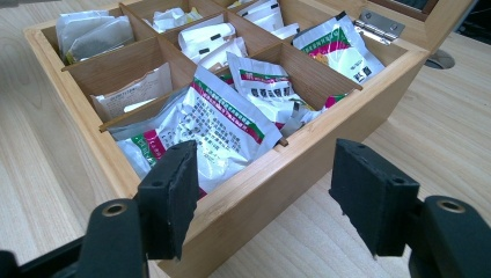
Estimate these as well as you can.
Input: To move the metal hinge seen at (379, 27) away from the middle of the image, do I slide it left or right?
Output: Right
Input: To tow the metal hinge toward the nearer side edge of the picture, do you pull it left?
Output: No
